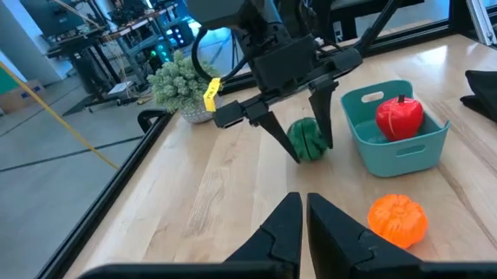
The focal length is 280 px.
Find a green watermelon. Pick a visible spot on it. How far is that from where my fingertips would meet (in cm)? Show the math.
Where the fingertips would meet: at (305, 207), depth: about 11.0 cm
Green watermelon: at (309, 139), depth: about 36.9 cm
Ahead = object depth - fingertip depth = 36.9 - 11.0 = 25.9 cm
Right of the fingertips: about 2.8 cm
Down from the fingertips: about -4.3 cm
Straight-line distance = sqrt(ahead^2 + right^2 + down^2) = sqrt(25.9^2 + 2.8^2 + (-4.3)^2) = 26.4 cm
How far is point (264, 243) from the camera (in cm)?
6.6
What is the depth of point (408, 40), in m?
0.668
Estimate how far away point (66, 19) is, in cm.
355.7
